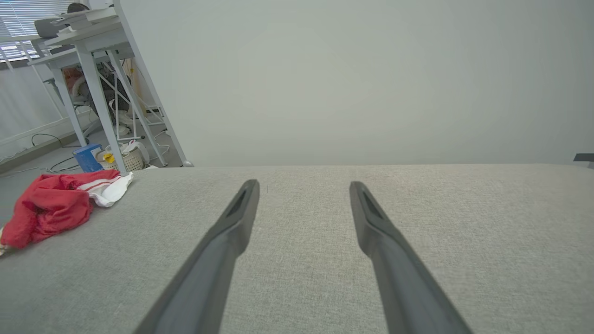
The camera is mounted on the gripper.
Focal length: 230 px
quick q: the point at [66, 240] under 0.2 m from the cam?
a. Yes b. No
b. No

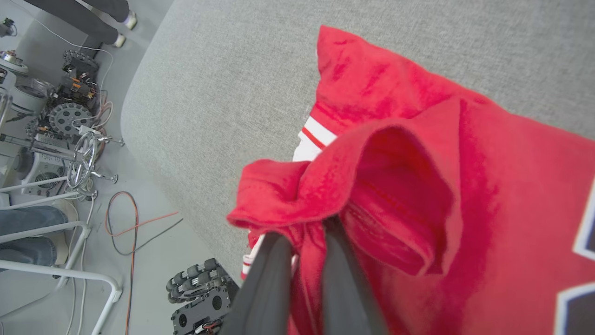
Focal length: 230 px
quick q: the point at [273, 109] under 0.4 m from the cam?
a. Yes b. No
a. Yes

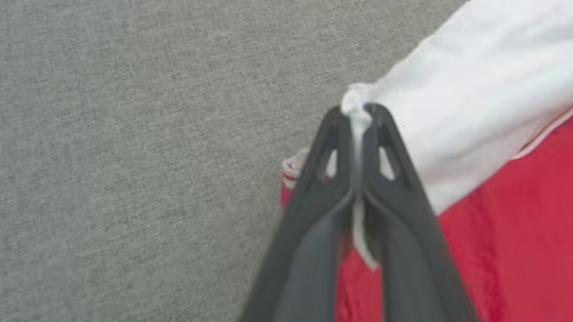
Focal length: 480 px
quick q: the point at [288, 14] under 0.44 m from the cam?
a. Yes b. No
a. Yes

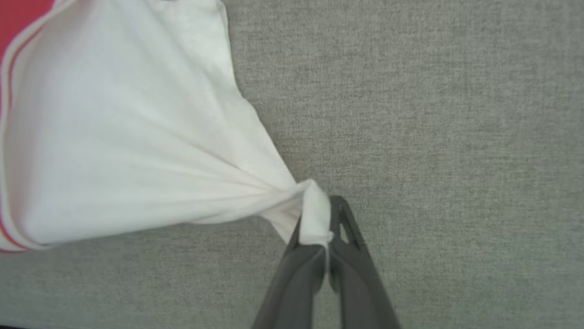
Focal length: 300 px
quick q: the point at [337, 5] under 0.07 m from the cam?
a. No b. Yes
a. No

